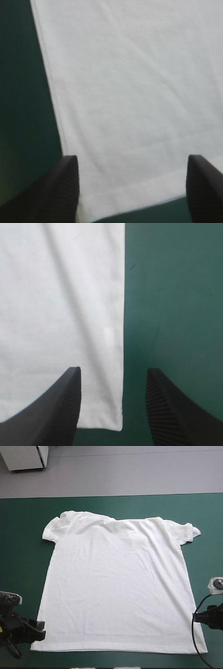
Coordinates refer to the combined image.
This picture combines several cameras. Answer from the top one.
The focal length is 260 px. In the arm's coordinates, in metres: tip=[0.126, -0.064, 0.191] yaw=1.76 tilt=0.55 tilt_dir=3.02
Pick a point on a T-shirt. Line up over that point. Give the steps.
T-shirt: pixel (166, 86)
Where the gripper would land: (110, 160)
Gap right in the image: about 0.056 m
Gap up in the image: about 0.069 m
Image right, in the arm's axes = (cos(yaw), sin(yaw)) = (cos(1.76), sin(1.76)) = (-0.188, 0.982)
Image up, in the arm's axes = (-sin(yaw), cos(yaw)) = (-0.982, -0.188)
Move = gap right * image right + gap up * image up = 0.056 * (-0.188, 0.982) + 0.069 * (-0.982, -0.188) = (-0.078, 0.042) m
New position = tip + move = (0.126, -0.064) + (-0.078, 0.042) = (0.048, -0.022) m
Length of the move = sqrt((-0.078)^2 + 0.042^2) = 0.089 m
Lined up before the move (within 0.02 m)? 0.089 >= 0.02, so no
